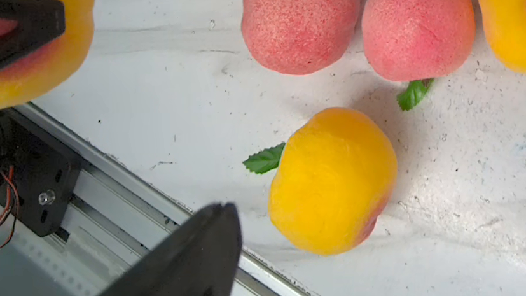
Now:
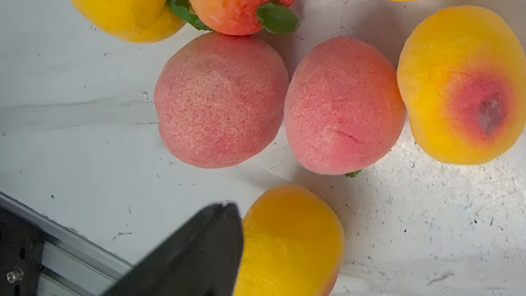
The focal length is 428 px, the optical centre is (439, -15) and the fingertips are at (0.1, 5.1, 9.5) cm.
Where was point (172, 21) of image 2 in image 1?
out of view
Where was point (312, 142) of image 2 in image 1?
[394, 33]
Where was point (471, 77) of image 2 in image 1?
out of view
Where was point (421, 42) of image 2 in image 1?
out of view
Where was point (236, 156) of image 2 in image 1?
[310, 57]
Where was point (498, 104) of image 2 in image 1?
out of view
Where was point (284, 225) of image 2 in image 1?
[347, 130]
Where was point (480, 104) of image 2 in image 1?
out of view
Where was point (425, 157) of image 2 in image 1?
[486, 88]
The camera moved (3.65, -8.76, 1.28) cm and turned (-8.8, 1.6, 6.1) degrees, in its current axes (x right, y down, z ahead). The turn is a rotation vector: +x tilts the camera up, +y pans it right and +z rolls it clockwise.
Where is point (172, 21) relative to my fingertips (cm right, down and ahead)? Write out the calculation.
Same point in image 1: out of view, so can't triangulate
Depth by eye: about 28.9 cm
Right of the camera = (x - centre x) * depth / focal length = (172 - 439) * 28.9 / 428 = -18.0 cm
Down from the camera = (y - centre y) * depth / focal length = (21 - (-15)) * 28.9 / 428 = 2.4 cm
Offset = (right, down, depth) - fingertips = (-18.0, 2.4, 28.9) - (0.1, 5.1, 9.5) = (-18.1, -2.7, 19.4) cm
Between the fingers? no
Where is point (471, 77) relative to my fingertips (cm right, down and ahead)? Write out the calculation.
Same point in image 1: out of view, so can't triangulate
Depth by eye: about 20.7 cm
Right of the camera: about 1.5 cm
Down from the camera: about 4.2 cm
Offset = (right, down, depth) - fingertips = (1.5, 4.2, 20.7) - (0.1, 5.1, 9.5) = (1.4, -0.9, 11.2) cm
Between the fingers? no
